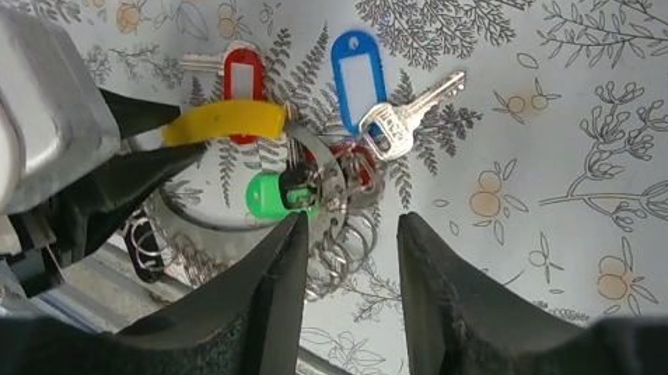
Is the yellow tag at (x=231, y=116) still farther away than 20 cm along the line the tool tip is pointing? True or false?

false

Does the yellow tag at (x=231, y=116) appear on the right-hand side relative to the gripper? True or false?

false

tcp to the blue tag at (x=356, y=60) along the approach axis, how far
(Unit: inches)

4.3 in

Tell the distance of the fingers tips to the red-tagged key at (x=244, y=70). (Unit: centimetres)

14.8 cm

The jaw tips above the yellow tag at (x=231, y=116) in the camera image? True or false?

false

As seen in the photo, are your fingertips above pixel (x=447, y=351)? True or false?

true

